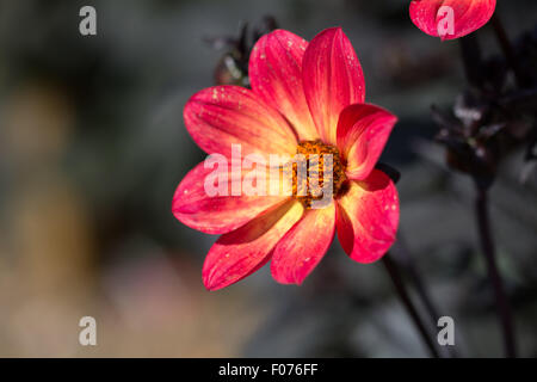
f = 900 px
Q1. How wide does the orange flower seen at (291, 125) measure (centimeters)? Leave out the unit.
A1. 8.4

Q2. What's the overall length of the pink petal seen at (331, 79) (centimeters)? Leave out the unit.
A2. 3.7

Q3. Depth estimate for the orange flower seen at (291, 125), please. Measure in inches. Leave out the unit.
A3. 12.5

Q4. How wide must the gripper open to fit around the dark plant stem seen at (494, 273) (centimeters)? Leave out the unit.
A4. 0.4

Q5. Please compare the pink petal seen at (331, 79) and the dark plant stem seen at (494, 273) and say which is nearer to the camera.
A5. pink petal

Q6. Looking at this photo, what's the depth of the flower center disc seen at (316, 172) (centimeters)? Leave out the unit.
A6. 31.2

